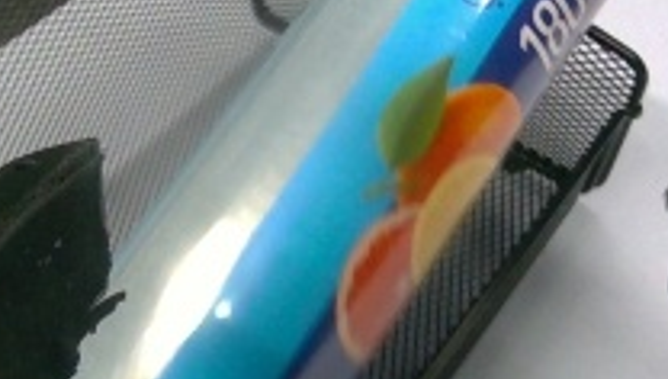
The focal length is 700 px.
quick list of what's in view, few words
Shiny tube-like package, black mesh basket, dark object at left, white surface
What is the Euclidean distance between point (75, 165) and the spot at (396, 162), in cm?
8.1 centimetres
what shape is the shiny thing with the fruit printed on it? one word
Cylindrical
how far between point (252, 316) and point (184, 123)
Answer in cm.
19.2 centimetres
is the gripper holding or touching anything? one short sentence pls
I can't tell from this view whether the gripper is holding or touching anything.
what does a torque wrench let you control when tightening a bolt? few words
How much torque is applied
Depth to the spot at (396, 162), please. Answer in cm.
14.7 centimetres
